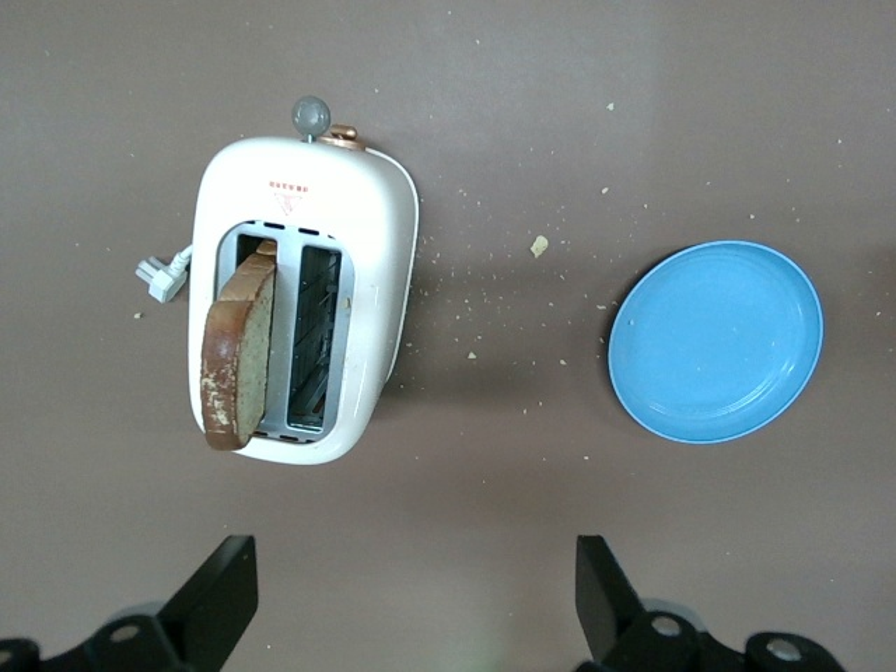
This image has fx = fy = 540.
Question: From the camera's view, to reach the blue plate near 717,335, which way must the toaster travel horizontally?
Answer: right

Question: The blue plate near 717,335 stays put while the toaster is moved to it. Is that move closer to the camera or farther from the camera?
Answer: farther

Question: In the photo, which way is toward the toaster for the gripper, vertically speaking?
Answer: up

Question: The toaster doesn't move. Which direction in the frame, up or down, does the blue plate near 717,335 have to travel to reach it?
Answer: up

